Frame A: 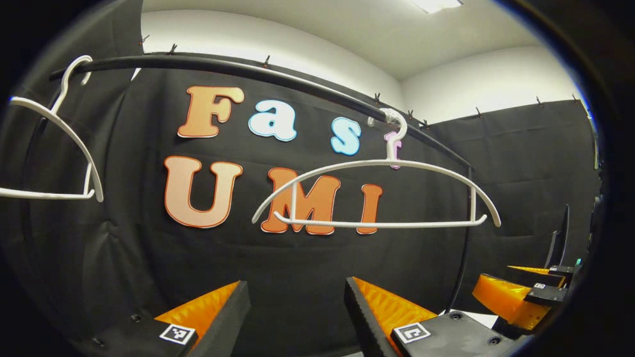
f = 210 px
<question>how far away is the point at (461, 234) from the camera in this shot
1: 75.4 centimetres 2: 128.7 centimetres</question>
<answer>2</answer>
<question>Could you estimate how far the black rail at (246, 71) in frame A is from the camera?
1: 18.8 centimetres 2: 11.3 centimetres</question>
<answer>1</answer>
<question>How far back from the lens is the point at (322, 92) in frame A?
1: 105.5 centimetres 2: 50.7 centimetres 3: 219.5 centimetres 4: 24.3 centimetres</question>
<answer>4</answer>
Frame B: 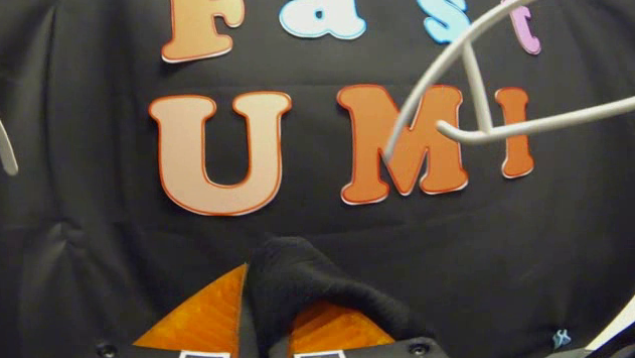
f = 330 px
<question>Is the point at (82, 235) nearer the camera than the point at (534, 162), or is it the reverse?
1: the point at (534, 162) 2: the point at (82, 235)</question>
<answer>2</answer>
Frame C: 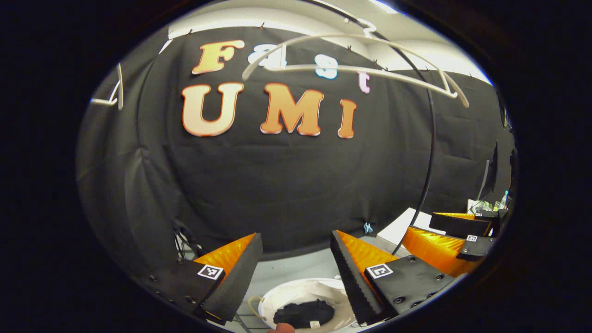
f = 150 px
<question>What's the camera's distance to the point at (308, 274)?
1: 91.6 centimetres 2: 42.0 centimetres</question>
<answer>1</answer>
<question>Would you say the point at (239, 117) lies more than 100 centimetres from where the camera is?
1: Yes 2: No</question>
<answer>2</answer>
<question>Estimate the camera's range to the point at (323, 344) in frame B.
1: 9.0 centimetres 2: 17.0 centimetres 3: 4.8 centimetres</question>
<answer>1</answer>
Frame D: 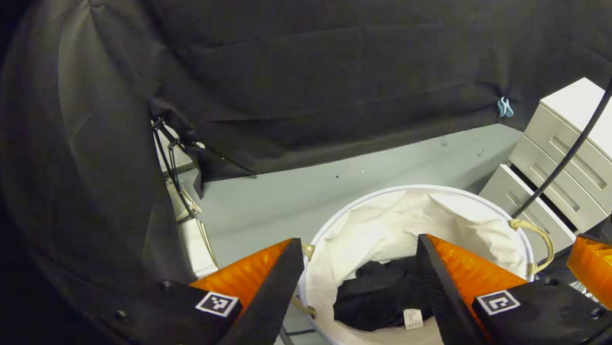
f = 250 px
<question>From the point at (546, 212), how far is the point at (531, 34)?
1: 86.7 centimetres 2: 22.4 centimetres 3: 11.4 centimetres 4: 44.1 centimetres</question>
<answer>1</answer>
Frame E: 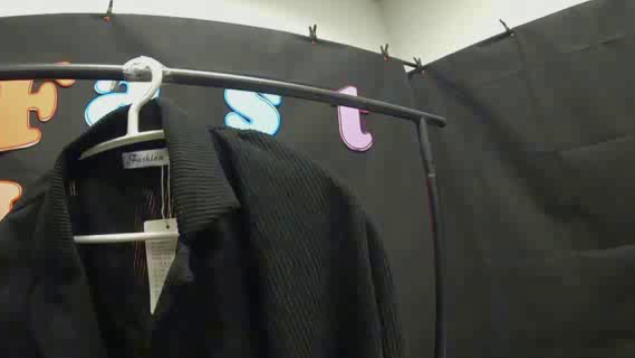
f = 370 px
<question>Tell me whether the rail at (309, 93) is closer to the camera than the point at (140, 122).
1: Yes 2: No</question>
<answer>2</answer>
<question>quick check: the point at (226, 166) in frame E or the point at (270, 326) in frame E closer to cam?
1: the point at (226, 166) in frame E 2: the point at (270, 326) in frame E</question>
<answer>2</answer>
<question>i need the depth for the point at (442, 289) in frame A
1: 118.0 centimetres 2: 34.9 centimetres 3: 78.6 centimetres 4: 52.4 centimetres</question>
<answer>1</answer>
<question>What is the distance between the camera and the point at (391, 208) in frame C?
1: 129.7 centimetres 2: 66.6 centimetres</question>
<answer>1</answer>
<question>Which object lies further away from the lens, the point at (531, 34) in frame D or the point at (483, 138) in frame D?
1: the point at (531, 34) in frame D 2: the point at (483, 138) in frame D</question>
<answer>2</answer>
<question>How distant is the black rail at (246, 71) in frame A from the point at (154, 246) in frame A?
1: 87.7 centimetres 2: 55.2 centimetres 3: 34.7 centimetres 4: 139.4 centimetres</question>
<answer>1</answer>
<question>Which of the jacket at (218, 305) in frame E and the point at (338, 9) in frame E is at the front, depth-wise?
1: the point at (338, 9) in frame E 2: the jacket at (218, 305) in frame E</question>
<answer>2</answer>
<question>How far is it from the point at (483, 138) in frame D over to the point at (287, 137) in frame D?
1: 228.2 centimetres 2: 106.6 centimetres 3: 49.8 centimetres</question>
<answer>2</answer>
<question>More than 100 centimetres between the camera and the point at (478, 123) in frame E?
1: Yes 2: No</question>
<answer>1</answer>
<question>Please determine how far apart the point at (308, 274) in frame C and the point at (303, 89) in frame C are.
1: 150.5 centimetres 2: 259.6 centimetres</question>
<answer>1</answer>
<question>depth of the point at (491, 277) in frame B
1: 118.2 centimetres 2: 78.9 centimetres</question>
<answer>2</answer>
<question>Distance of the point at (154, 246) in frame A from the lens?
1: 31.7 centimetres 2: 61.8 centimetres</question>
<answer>2</answer>
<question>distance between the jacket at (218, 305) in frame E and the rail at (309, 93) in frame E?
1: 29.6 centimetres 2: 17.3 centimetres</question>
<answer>1</answer>
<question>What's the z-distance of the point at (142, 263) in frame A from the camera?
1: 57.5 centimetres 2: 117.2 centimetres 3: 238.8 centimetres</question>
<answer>1</answer>
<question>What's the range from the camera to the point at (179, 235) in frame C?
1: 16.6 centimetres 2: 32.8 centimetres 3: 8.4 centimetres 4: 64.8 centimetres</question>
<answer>4</answer>
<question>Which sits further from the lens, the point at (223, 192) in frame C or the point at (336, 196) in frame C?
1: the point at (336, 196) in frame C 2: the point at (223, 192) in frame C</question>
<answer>1</answer>
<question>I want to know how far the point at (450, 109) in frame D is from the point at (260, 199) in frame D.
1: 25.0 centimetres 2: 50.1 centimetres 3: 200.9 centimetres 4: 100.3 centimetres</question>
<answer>4</answer>
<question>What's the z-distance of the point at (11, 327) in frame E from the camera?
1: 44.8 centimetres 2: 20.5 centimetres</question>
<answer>2</answer>
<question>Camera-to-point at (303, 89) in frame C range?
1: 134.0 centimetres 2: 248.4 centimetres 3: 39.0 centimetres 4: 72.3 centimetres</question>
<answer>4</answer>
